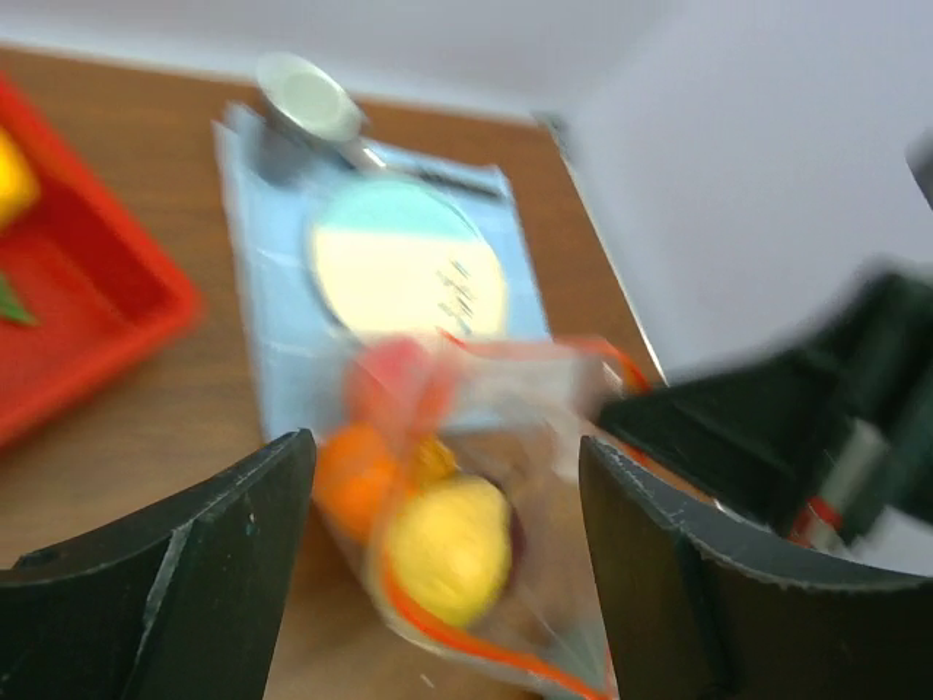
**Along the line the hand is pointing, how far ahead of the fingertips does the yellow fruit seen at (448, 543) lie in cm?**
4.5

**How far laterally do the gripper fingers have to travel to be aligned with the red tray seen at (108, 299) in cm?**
left 23.8

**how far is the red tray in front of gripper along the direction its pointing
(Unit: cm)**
20.1

